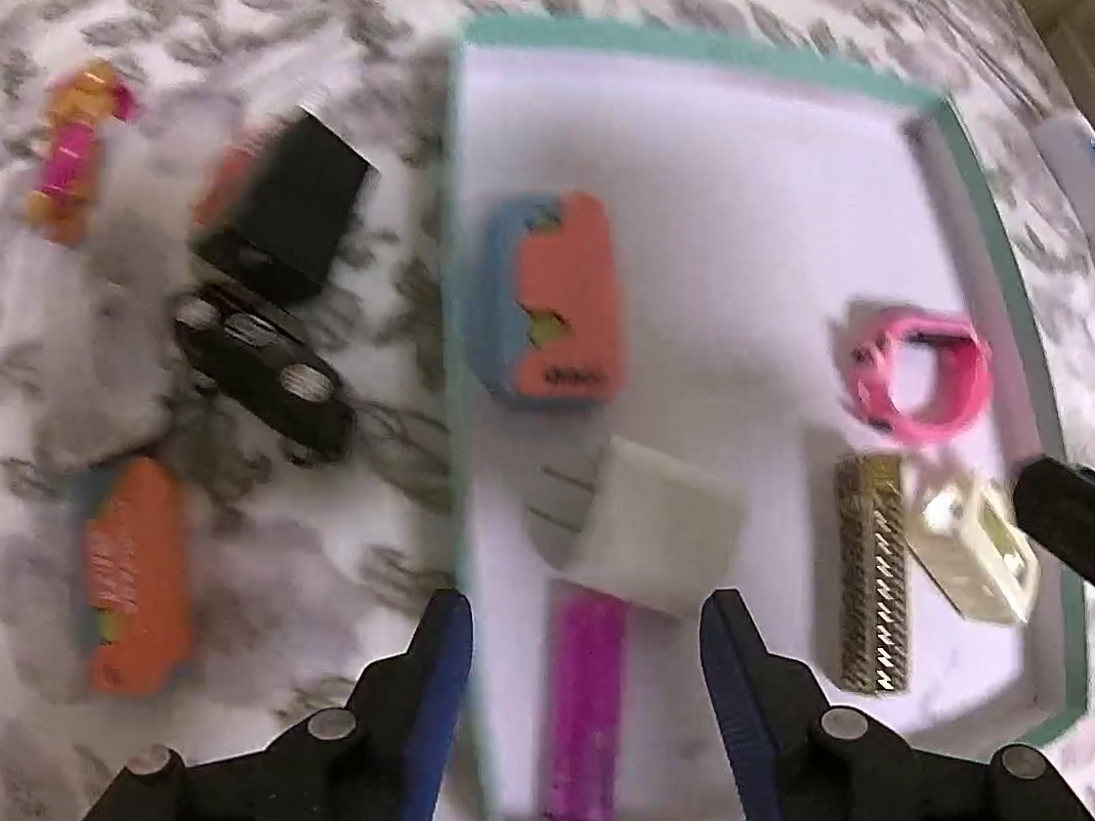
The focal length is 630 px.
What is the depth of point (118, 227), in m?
0.18
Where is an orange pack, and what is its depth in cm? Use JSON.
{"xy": [134, 577], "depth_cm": 14.3}
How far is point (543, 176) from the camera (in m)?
0.21
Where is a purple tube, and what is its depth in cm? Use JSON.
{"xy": [584, 725], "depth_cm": 16.8}
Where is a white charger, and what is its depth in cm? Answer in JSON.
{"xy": [649, 535], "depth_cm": 16.4}
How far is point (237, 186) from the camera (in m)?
0.16
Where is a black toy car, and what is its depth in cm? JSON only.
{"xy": [272, 373], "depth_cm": 15.3}
